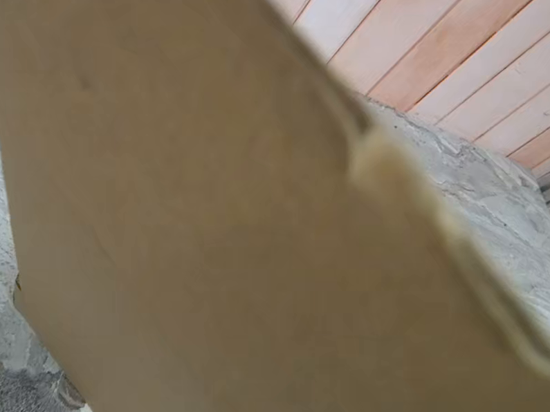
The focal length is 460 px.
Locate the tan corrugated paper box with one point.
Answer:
(214, 257)

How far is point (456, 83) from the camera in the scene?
2.094ft

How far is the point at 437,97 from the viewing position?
65.1cm

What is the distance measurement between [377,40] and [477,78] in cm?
14.3

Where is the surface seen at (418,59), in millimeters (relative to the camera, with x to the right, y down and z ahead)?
(146, -148, 600)

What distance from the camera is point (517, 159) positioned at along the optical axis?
771mm

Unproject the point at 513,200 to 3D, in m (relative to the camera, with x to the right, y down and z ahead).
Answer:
(0.286, 0.000, 0.702)

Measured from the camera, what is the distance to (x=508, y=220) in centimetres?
66.5

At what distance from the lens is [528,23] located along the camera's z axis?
59.4cm

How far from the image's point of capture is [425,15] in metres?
0.557

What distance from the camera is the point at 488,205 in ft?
2.155

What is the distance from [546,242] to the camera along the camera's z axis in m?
0.699
